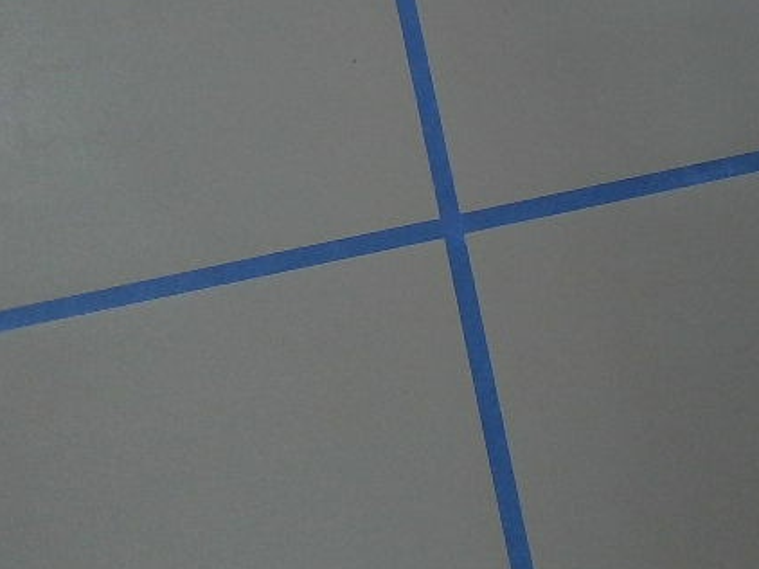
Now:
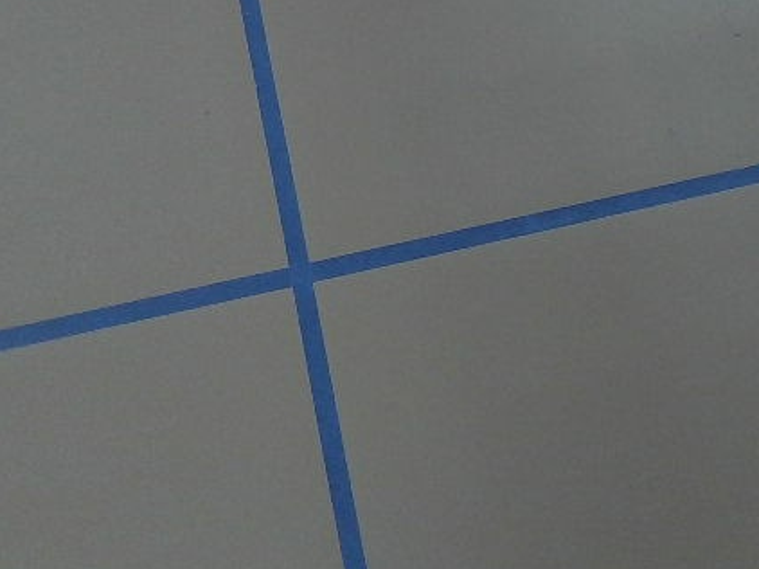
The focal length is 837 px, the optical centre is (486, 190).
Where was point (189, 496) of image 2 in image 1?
[347, 444]
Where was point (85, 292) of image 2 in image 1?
[241, 242]
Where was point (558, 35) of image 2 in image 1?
out of view
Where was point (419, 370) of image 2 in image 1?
[574, 325]
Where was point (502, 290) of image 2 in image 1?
[660, 245]
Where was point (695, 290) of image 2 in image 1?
out of view
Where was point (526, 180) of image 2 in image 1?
[684, 129]
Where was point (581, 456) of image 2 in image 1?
[745, 418]
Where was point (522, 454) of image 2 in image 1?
[682, 414]
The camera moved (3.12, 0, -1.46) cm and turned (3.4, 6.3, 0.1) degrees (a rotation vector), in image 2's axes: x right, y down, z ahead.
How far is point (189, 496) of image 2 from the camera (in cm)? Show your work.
Match in image 1: (347, 444)
Lens distortion: small
Without the rotation = (347, 444) rotated by (-3.4, -6.3, -0.1) degrees = (247, 507)
Disparity in x = 247 - 189 = 58 px
Pixels from centre = 247 - 486 = -239 px
Depth = (focal length · move right - pixels from centre · move ahead) / disparity = (837 · 3.12 - (-239) · (-1.46)) / 58 = (2611.44 - 348.94) / 58 = 2262.5 / 58 = 39.0 cm
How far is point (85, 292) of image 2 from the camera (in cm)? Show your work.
Match in image 1: (241, 242)
Lens distortion: small
Without the rotation = (241, 242) rotated by (-3.4, -6.3, -0.1) degrees = (136, 296)
Disparity in x = 136 - 85 = 51 px
Pixels from centre = 136 - 486 = -350 px
Depth = (focal length · move right - pixels from centre · move ahead) / disparity = (837 · 3.12 - (-350) · (-1.46)) / 51 = (2611.44 - 511) / 51 = 2100.44 / 51 = 41.2 cm
